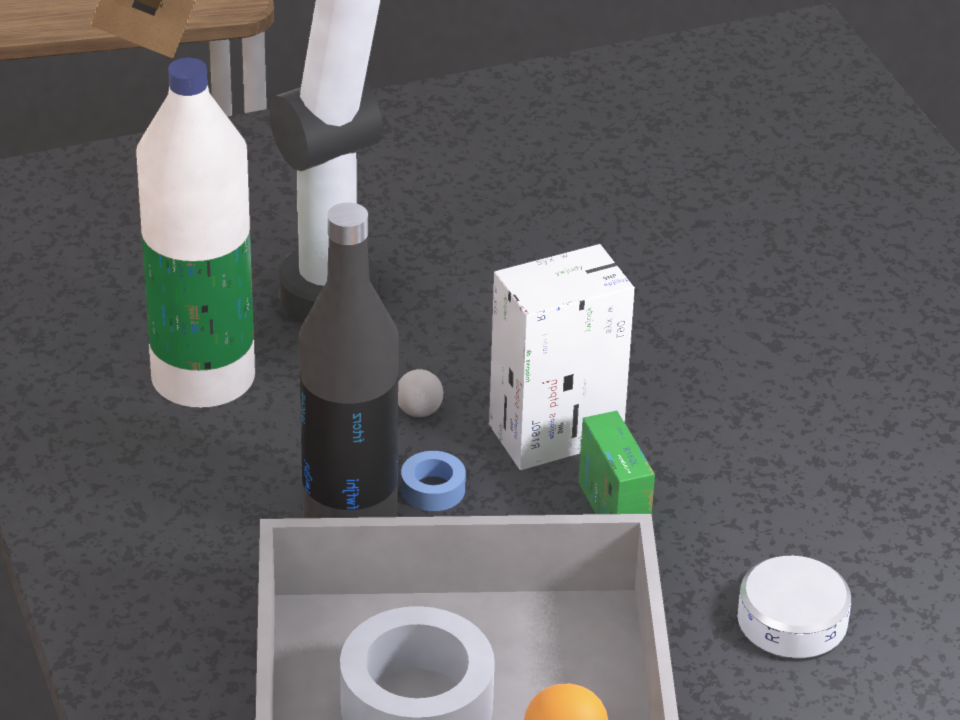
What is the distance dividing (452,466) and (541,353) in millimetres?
125

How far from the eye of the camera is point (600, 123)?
8.961 feet

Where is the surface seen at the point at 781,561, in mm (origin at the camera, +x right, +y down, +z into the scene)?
(234, 156, 2219)

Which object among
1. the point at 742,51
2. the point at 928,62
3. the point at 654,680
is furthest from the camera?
the point at 928,62

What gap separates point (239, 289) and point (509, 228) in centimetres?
34.7

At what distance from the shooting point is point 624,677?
2.164m

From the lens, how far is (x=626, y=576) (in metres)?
2.227

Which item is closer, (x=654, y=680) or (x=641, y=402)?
(x=654, y=680)

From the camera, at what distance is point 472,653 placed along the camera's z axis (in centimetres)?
211.2

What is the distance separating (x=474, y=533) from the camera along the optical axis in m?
2.191

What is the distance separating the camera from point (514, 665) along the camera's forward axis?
217.1cm

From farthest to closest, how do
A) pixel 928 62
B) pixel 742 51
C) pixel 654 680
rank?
pixel 928 62 > pixel 742 51 > pixel 654 680

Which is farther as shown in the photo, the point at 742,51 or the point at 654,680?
the point at 742,51

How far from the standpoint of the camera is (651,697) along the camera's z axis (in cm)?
212.2

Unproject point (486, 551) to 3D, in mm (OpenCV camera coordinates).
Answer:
(5, 148, 2203)

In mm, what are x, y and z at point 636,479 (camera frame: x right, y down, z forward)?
(122, 93, 2236)

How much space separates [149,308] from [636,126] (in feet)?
1.928

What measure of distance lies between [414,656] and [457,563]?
91 mm

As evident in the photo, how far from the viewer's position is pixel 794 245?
2.590 m

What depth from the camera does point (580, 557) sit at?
2212mm

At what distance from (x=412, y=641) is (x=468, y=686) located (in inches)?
3.06

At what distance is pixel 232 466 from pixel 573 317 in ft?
1.023
